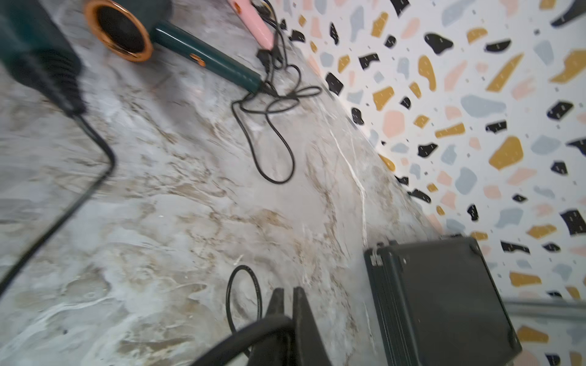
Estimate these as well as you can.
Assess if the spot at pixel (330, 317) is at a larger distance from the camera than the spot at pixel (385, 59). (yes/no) No
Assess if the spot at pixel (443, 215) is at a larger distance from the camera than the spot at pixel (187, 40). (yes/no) Yes
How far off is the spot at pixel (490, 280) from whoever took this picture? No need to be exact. About 0.42 metres
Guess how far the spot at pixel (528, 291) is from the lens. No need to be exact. About 0.47 metres
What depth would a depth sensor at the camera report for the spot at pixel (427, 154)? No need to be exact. About 0.48 metres
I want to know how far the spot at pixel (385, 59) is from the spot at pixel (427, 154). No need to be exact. About 0.22 metres
